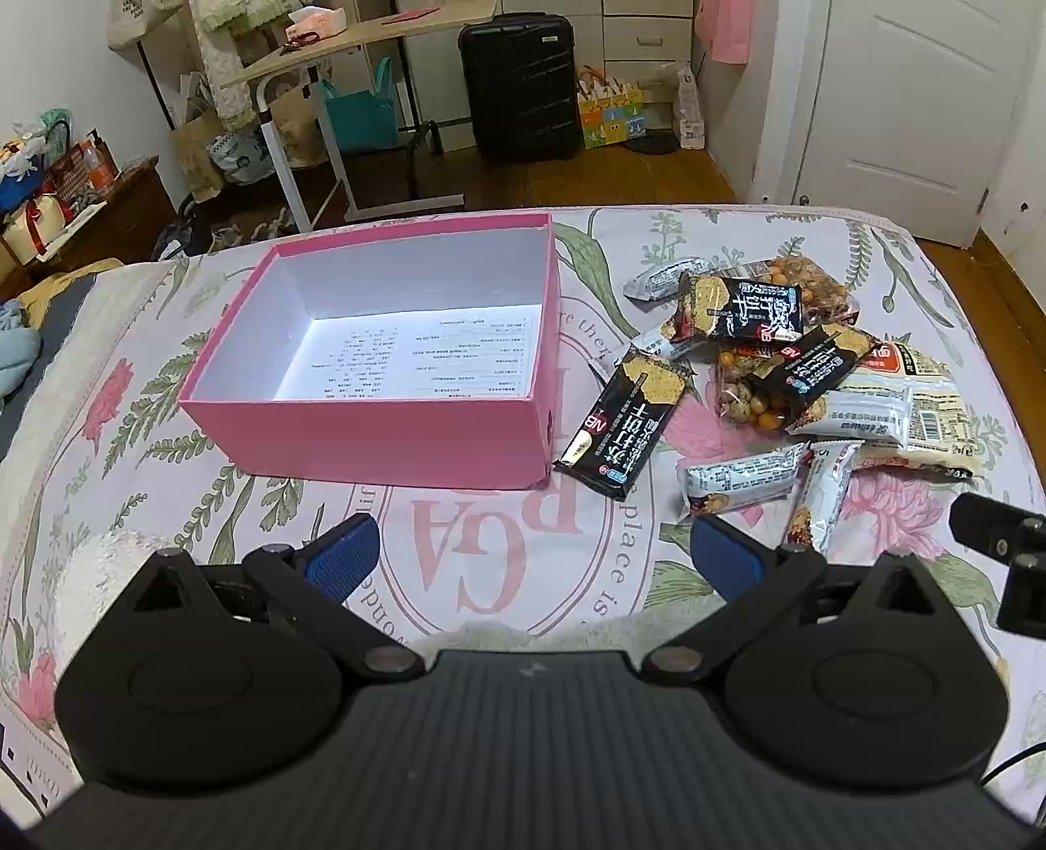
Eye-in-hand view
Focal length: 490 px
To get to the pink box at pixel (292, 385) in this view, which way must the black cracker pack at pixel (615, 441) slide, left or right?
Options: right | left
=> left
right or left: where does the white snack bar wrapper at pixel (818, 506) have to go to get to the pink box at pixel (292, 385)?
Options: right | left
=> left
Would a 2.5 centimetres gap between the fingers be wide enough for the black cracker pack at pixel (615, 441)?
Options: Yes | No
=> No
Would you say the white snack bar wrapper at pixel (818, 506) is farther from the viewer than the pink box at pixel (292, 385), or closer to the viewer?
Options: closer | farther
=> closer
